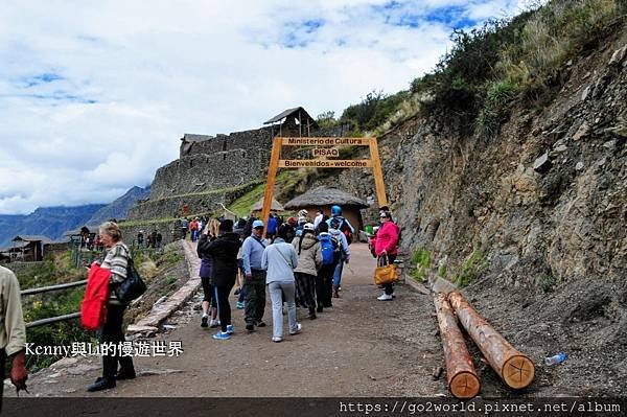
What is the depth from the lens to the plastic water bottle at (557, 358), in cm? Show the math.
Edge pixels: (545, 363), (567, 355)
Physical size across the line of sight ≈ 21.8 cm
Apparent size = sqrt((567 - 545)^2 + (363 - 355)^2) = 23 px
Focal length ≈ 540 px
Depth = focal length * physical size / apparent size = 540 * 21.8 / 23 = 511.8 cm
